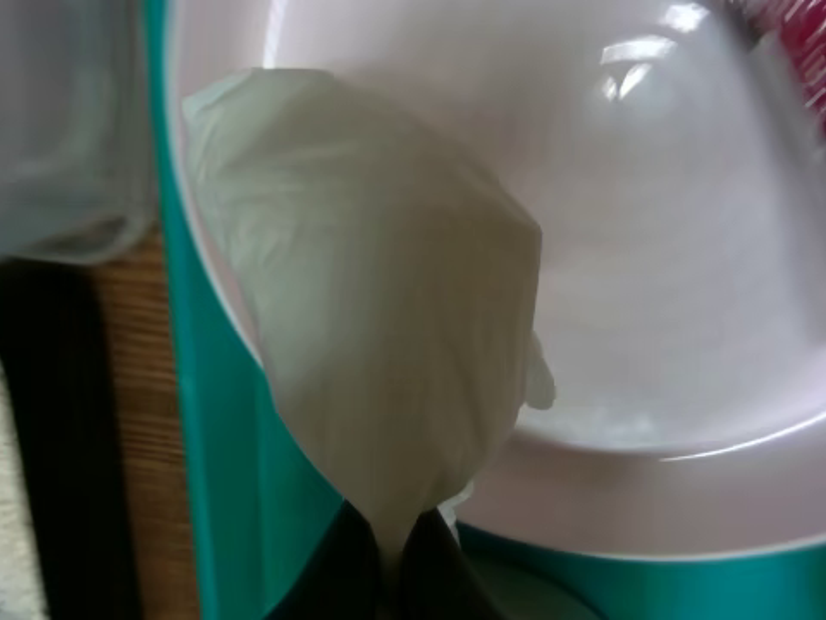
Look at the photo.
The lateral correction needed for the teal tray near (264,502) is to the left.
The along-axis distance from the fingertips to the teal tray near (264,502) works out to 6 cm.
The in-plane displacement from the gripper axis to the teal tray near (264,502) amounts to 4 cm left and 6 cm down.
